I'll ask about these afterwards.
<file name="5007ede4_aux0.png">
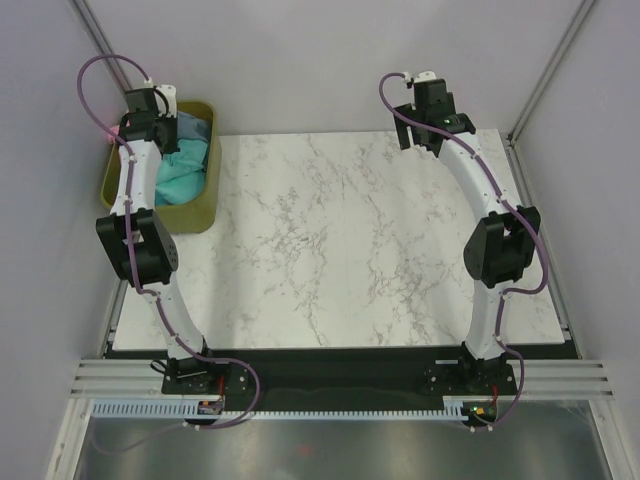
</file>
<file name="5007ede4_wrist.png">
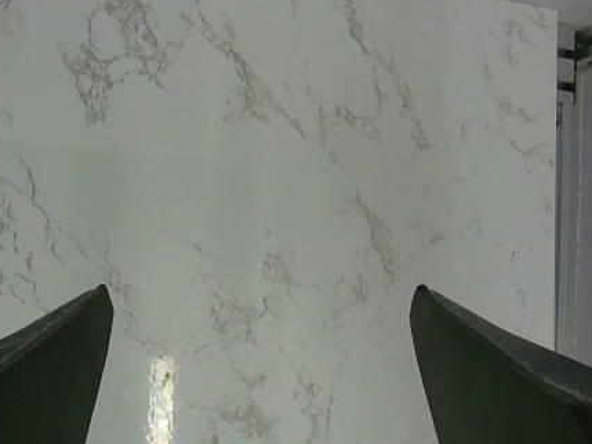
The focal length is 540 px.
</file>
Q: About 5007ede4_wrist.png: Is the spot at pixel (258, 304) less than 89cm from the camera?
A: Yep.
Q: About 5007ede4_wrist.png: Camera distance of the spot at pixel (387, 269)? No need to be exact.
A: 40cm.
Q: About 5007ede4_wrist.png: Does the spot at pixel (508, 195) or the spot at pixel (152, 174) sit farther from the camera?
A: The spot at pixel (508, 195).
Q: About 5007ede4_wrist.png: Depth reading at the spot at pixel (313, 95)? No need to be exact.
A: 39cm.
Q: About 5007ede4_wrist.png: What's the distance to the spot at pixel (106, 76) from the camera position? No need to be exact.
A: 34cm.
